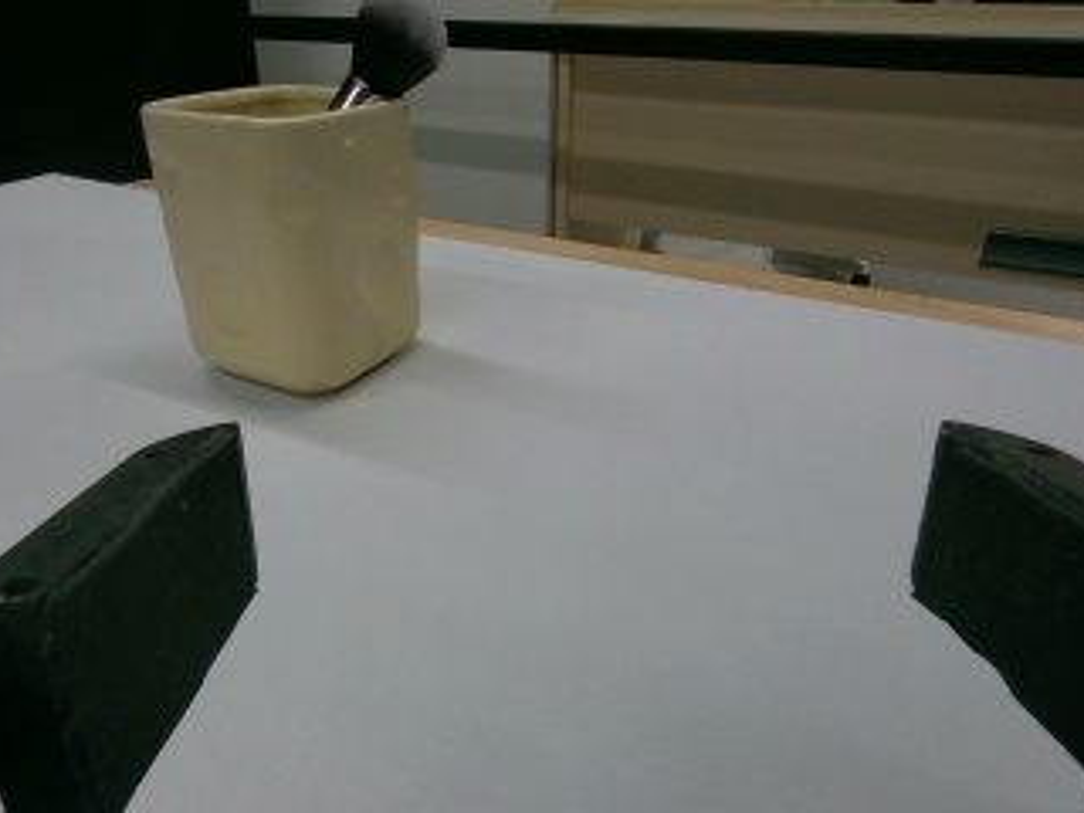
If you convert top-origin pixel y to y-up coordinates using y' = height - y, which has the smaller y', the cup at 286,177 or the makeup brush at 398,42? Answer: the cup
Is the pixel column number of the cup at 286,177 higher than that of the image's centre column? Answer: no
